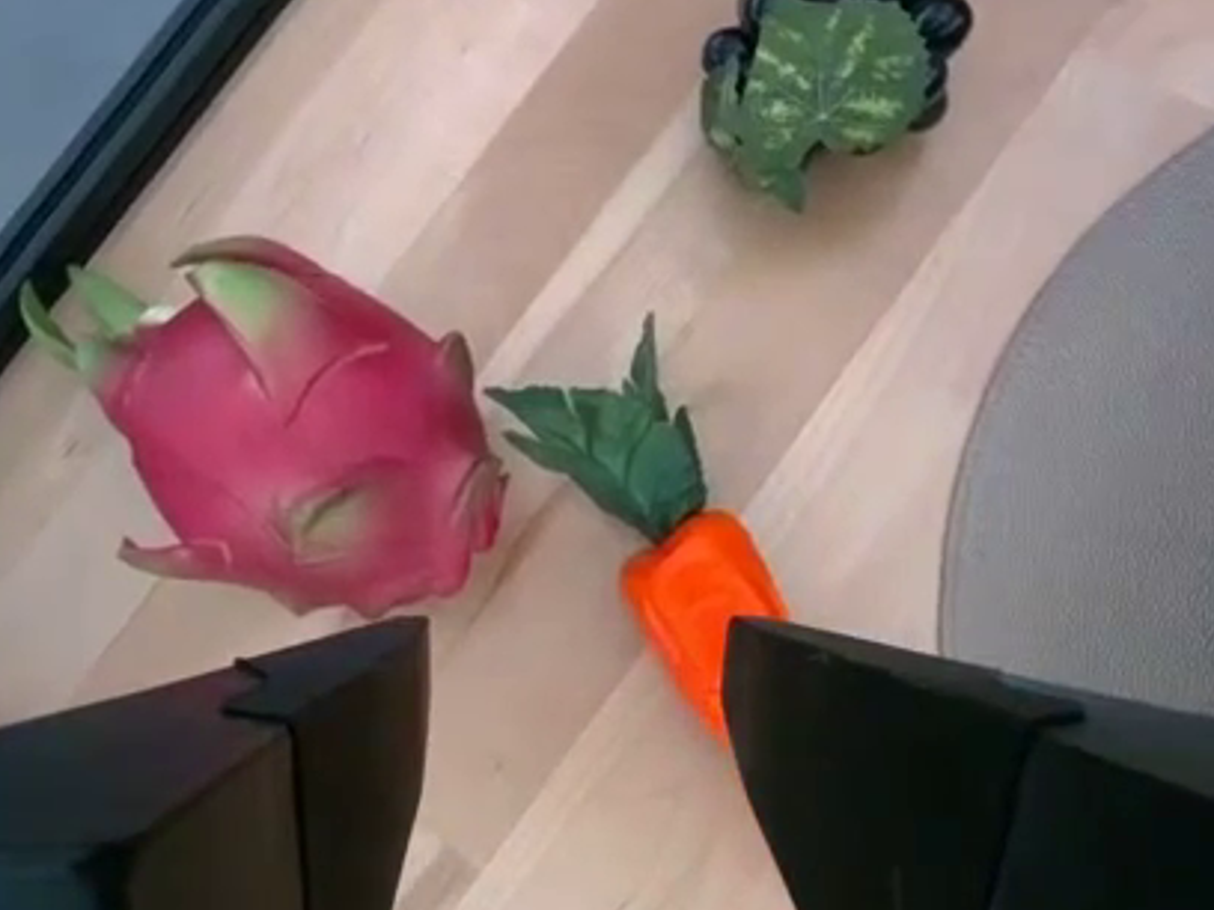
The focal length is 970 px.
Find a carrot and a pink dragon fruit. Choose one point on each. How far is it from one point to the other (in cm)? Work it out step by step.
Carrot: pixel (679, 533), depth ~ 27.9 cm
Pink dragon fruit: pixel (302, 429), depth ~ 23.8 cm
Gap in the image plane ~ 10.5 cm
Depth gap = 27.9 - 23.8 = 4.1 cm
Total distance = sqrt(gap in the image plane**2 + depth gap**2) = sqrt(10.5**2 + 4.1**2) = 11.3 cm
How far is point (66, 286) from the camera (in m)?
0.36
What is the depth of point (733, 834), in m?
0.28
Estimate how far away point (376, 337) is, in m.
0.25
